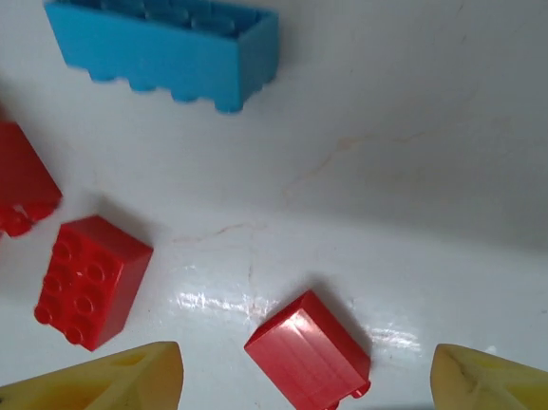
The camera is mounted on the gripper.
Input: If the studded red brick at (90, 280) were knocked straight sideways toward the closer of the photo's left and right edges, which edge would it head for, left or right?
Output: left
Input: To push the long blue brick at (161, 43) off the nearer of the photo's left and right edges, which side of it do I poke, left or right?
Output: right
